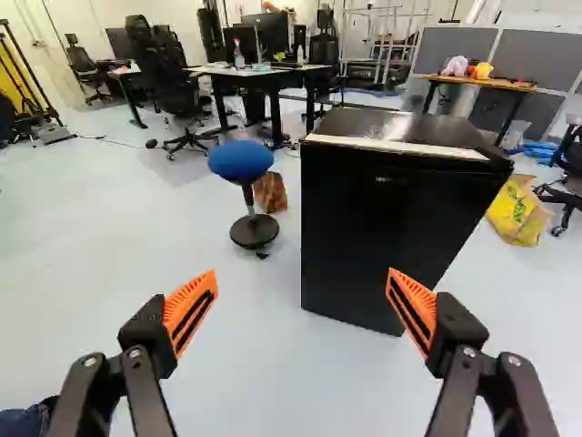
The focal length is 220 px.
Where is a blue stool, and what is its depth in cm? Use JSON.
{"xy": [239, 161], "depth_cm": 95.8}
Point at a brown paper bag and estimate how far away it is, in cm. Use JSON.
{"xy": [269, 191], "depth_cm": 150.9}
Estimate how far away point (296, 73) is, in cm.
193.2
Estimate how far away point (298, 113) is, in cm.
383.2
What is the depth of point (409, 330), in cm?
14.4
